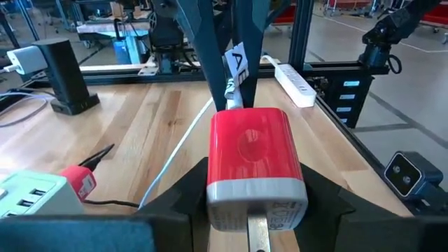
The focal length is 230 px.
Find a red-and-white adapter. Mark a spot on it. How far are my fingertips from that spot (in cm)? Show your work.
Where the fingertips would meet: pixel (246, 167), depth ≈ 11.0 cm
Red-and-white adapter: pixel (255, 183), depth ≈ 6.9 cm
Forward = object depth - fingertip depth = 6.9 - 11.0 = -4.1 cm
Right of the fingertips ≈ -0.1 cm
Down from the fingertips ≈ -0.2 cm
Total distance = √(forward² + right² + down²) = √((-4.1)² + (-0.1)² + (-0.2)²) = 4.1 cm
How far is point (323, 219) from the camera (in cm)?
6.6
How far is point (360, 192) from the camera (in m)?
0.296
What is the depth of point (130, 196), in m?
0.302
